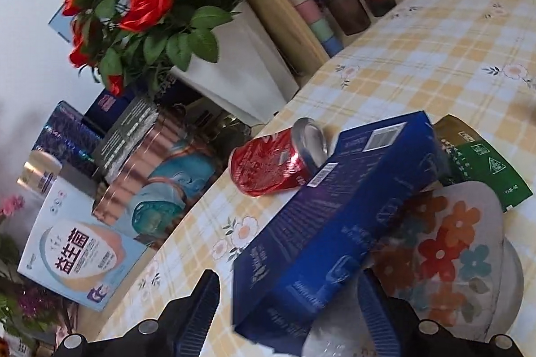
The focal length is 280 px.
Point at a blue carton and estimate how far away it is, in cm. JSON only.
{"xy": [333, 227], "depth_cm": 12.7}
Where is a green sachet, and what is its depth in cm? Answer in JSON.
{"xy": [485, 168], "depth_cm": 16.2}
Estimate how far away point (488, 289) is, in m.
0.081
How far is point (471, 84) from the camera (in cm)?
22.0
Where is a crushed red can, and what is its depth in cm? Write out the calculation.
Location: (274, 164)
Edges: (232, 181), (326, 141)
Span in the image = √((326 - 232)² + (181 - 141)²) = 102 px
Physical span ≈ 10.6 cm
Depth = focal length · physical span / span in the image = 280 · 10.6 / 102 = 29.1 cm
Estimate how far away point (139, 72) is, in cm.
33.8
